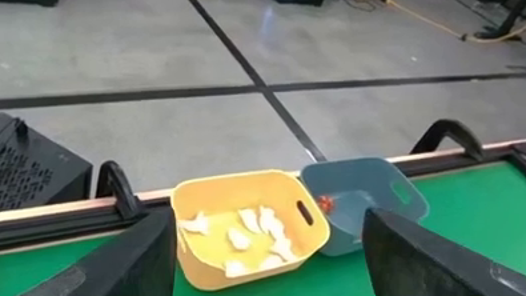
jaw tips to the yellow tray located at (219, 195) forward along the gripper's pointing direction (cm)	32.9
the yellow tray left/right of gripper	left
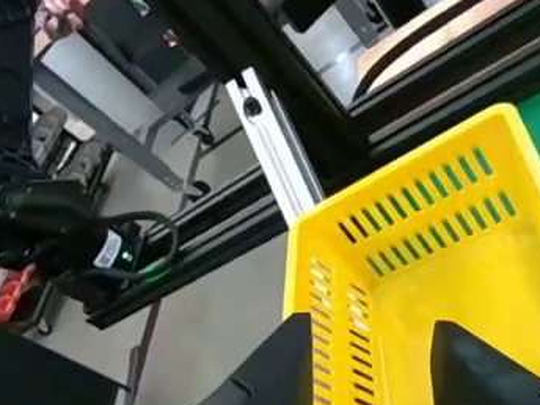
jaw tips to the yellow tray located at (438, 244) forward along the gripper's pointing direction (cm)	13.3
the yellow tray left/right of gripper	right
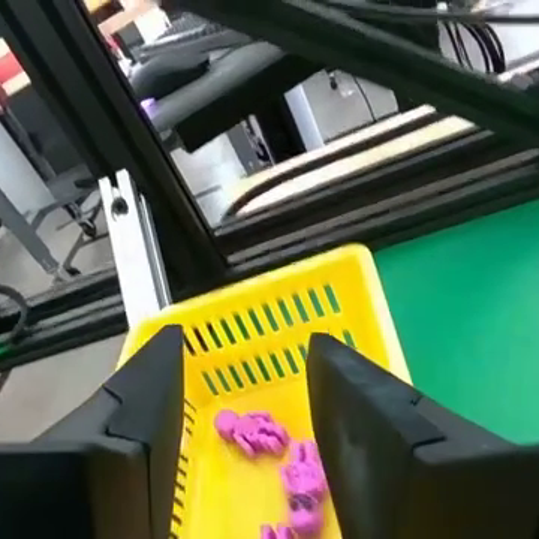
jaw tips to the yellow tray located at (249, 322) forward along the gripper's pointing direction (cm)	9.2
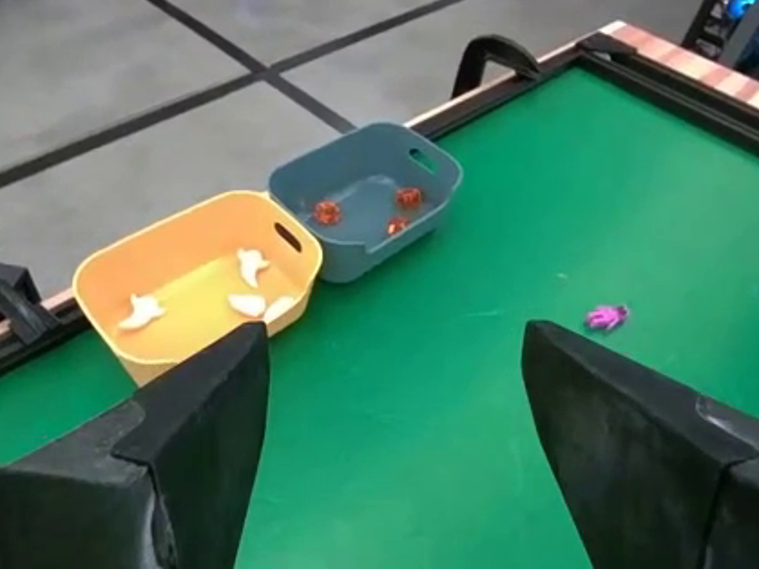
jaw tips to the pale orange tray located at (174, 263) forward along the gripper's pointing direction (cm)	31.6
